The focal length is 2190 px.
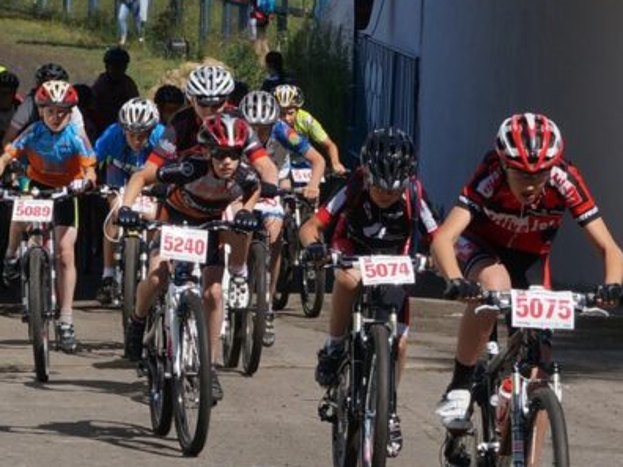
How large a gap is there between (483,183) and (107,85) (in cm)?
1138

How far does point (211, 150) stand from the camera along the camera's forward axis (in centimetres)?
1205

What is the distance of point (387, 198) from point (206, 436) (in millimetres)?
1503

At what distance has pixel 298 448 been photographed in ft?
36.1

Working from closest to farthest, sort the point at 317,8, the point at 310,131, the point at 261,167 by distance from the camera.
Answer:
1. the point at 261,167
2. the point at 310,131
3. the point at 317,8

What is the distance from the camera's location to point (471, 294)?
7.77 metres

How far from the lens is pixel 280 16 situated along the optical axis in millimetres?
43608

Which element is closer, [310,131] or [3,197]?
[3,197]

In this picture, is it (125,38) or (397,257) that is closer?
(397,257)

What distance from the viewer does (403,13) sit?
94.3 ft

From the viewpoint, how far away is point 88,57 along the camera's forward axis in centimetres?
4136

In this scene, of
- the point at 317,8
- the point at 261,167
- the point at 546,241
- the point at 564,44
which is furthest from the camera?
the point at 317,8

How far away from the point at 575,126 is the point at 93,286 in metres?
4.93

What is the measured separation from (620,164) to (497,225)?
10.7 m

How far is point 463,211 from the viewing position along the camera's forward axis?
874 cm

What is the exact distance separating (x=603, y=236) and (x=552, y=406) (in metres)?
1.37

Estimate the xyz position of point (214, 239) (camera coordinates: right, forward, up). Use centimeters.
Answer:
(-54, 1217, -3)

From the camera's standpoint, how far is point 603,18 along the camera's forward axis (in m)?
20.1

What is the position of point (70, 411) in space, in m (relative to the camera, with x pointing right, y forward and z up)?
(-1.33, 12.12, -0.98)

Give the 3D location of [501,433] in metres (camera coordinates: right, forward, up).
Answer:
(0.69, 7.94, -0.73)

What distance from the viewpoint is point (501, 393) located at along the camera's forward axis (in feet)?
26.0

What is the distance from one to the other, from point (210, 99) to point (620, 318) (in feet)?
19.4
